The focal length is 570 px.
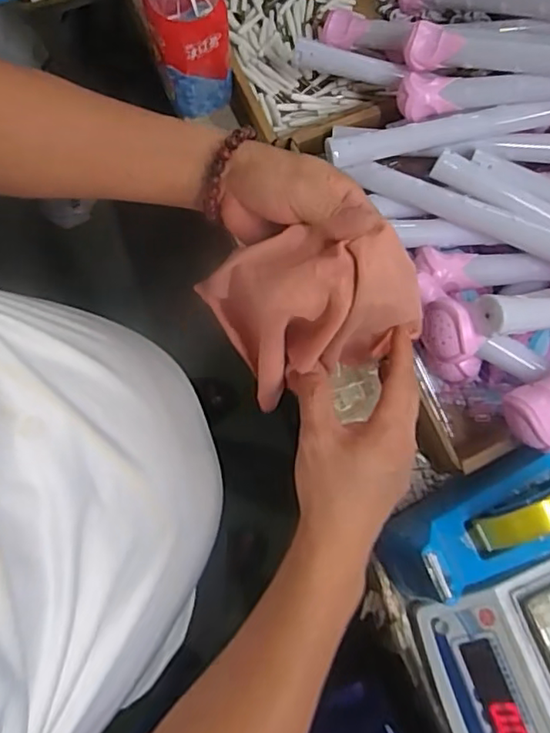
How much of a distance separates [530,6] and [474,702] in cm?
64.6

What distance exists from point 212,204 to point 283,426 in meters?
0.977

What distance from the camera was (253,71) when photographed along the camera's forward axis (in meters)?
0.637

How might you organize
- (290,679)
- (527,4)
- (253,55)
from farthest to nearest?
(253,55), (527,4), (290,679)

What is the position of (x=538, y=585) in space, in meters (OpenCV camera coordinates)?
(0.218, 0.166, 0.523)

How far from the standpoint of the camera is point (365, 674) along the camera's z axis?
2.408 feet

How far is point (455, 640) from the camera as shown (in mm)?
547

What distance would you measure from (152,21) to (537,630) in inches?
25.17

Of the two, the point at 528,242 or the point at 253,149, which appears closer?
the point at 253,149

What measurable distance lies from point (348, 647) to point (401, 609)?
8.01 inches

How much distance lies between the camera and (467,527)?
1.684ft

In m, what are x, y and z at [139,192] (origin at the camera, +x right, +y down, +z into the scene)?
(-0.088, -0.117, 0.359)

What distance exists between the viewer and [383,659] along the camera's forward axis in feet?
2.424

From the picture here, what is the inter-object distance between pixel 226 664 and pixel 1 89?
350 mm

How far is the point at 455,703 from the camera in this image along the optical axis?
55.6cm

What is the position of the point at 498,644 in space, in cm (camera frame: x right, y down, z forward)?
(18.2, 21.0, 53.0)

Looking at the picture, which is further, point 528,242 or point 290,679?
point 528,242

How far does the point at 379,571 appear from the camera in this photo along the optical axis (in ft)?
1.918

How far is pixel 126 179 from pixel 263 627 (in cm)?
27.3

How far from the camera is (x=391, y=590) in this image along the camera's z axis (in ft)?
1.911

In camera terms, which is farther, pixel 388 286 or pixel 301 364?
pixel 301 364

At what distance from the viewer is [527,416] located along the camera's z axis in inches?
19.50

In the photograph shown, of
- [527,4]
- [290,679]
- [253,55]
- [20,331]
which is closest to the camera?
[20,331]
